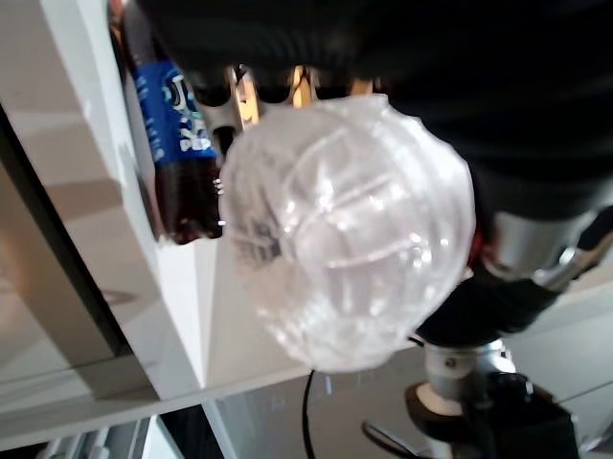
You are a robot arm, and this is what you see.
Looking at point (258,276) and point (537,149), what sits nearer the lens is point (537,149).
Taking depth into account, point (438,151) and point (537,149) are 0.037 metres apart.
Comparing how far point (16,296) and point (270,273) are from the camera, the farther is point (16,296).
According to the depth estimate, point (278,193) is 0.083 metres from the camera.
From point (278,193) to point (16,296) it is 0.250 metres.
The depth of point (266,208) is 0.085 metres.
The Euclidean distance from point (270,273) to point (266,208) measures 0.019 metres.
